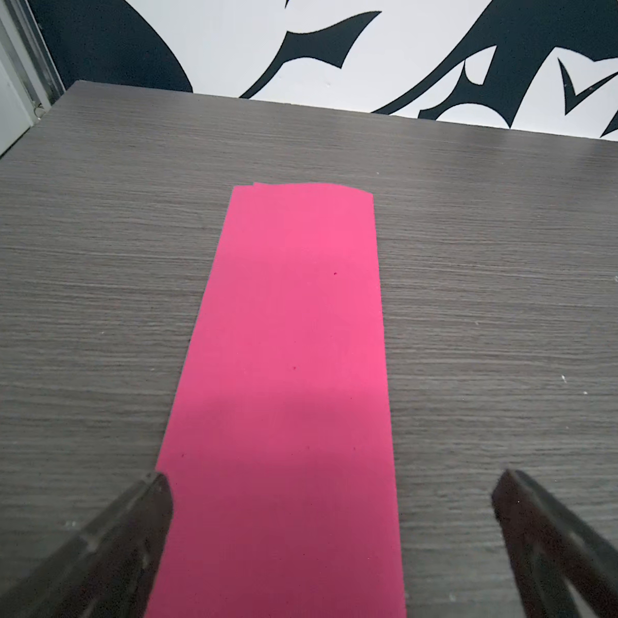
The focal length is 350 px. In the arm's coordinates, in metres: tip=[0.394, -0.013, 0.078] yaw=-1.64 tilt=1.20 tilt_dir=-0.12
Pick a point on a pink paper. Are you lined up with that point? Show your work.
Pink paper: pixel (275, 460)
Going straight down, the gripper lands at: (310, 535)
Error right in the image ~ -0.016 m
Error up in the image ~ 0.026 m
Image right, in the arm's axes = (cos(yaw), sin(yaw)) = (cos(-1.64), sin(-1.64)) = (-0.069, -0.998)
Image up, in the arm's axes = (-sin(yaw), cos(yaw)) = (0.998, -0.069)
Move = error right * image right + error up * image up = -0.016 * (-0.069, -0.998) + 0.026 * (0.998, -0.069) = (0.027, 0.014) m
Goal = tip + move = (0.394, -0.013) + (0.027, 0.014) = (0.421, 0.001) m
Distance to move = sqrt(0.027**2 + 0.014**2) = 0.030 m
Lined up (within 0.02 m)? 0.030 >= 0.02, so no
